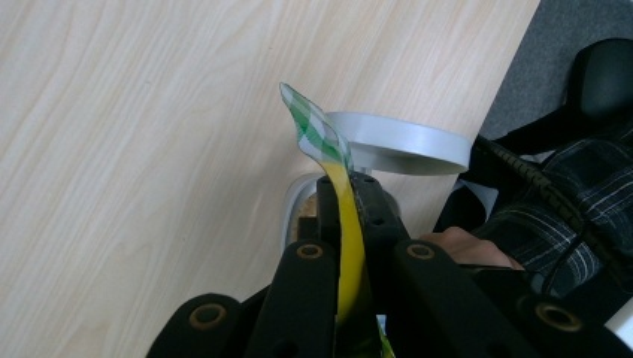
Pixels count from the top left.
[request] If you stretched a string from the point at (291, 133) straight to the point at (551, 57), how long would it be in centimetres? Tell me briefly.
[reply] approx 112.1 cm
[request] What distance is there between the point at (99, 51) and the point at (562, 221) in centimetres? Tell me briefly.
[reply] I'd say 41.3 cm.
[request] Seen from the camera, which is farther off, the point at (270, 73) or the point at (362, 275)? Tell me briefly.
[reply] My answer is the point at (270, 73).
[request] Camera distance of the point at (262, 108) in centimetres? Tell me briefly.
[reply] 29.2 cm or so.
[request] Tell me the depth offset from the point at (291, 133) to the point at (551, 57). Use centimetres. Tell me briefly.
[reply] The gap is 72.9 cm.
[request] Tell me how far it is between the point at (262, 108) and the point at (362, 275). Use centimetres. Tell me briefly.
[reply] roughly 23.9 cm
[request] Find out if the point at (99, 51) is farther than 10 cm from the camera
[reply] yep
